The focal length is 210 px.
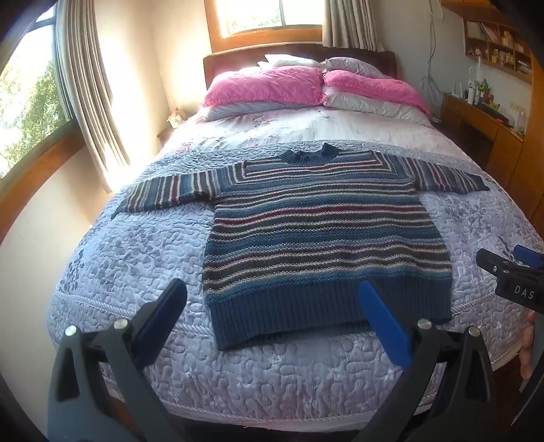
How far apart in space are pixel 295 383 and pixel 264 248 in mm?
245

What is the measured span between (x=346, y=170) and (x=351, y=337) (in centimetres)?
44.5

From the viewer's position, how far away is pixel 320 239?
39.7cm

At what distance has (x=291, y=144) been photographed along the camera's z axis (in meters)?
0.71

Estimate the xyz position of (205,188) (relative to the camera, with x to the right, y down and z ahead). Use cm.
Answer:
(-18.4, -9.7, 54.4)

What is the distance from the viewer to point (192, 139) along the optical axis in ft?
2.67

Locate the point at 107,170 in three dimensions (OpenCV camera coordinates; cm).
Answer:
(-101.4, -32.8, 95.3)

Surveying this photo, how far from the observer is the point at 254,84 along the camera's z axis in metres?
0.94

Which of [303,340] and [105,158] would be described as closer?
[303,340]

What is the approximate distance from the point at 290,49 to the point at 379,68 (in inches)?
32.63

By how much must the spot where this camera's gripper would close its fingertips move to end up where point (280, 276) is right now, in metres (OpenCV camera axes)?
(0.013, 0.053, 0.210)

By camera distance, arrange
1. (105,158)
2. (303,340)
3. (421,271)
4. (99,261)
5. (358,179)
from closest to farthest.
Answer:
(303,340) < (421,271) < (99,261) < (358,179) < (105,158)

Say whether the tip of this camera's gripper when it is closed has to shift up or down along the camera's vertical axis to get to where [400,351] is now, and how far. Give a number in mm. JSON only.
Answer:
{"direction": "down", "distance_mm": 18}

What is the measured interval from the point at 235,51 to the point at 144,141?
1.16 metres

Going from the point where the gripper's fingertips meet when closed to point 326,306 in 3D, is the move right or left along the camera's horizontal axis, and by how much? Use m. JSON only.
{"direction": "right", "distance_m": 0.081}

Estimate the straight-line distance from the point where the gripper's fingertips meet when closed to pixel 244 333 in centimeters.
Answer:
20.2

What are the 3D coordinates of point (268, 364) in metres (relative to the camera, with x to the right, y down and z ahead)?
(-0.006, 0.203, 0.252)

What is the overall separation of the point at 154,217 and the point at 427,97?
104.48 inches

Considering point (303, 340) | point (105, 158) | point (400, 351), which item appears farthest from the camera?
point (105, 158)

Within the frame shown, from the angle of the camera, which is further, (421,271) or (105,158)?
(105,158)

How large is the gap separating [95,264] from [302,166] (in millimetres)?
627

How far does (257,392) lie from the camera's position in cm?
22.6

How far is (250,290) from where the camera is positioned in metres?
0.33

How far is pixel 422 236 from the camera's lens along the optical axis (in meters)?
0.36

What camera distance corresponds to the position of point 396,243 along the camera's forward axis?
34.8cm

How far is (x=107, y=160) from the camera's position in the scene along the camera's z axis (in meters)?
0.94
